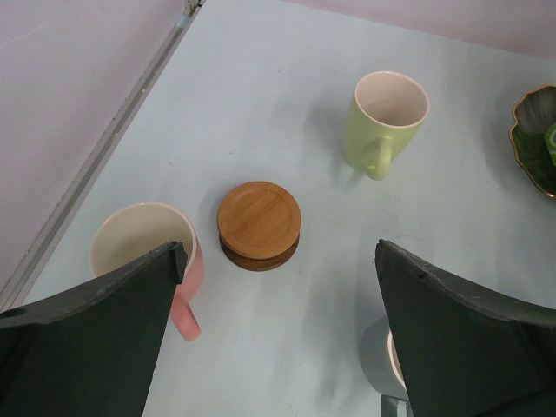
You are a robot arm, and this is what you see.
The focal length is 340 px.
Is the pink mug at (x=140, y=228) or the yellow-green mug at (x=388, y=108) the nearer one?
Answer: pink mug
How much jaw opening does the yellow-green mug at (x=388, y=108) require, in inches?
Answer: 2.9
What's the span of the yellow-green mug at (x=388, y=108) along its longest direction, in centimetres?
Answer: 11.4
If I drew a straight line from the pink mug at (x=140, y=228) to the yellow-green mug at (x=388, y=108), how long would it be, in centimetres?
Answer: 30.4
